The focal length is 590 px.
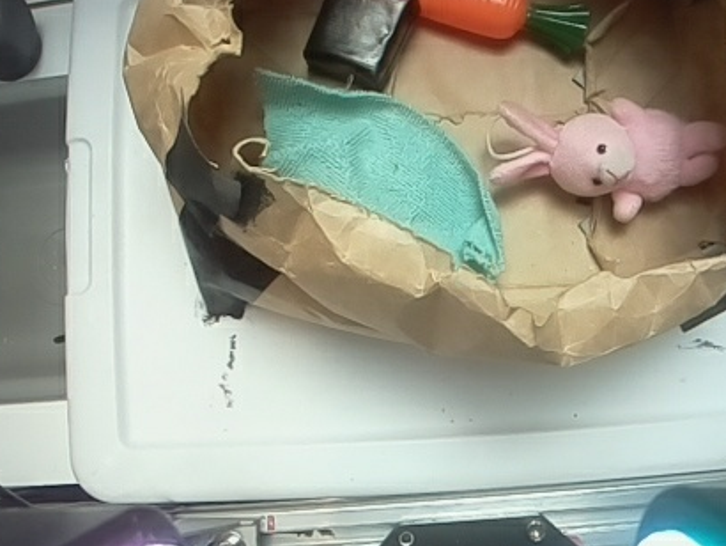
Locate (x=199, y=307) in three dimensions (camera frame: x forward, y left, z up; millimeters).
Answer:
(290, 80, -17)

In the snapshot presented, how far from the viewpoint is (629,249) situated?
0.905 ft

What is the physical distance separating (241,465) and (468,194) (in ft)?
0.554

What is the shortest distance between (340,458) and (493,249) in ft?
0.398

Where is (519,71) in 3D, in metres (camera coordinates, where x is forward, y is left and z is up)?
(0.306, -0.080, 0.104)

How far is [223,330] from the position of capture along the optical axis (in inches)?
11.30

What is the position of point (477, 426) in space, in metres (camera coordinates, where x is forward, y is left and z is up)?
(0.266, -0.053, -0.071)

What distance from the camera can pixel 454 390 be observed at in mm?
270

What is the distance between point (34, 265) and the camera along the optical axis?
0.311m

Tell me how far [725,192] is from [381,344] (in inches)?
6.82

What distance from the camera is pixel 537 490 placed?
258mm

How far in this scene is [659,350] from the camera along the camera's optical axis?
265 mm

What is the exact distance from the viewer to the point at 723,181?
0.849 feet

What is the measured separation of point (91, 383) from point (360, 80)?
198mm

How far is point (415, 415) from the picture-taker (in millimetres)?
269

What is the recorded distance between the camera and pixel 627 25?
0.298m

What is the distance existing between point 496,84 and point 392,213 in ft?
0.299

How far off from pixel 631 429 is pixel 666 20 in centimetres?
20.8
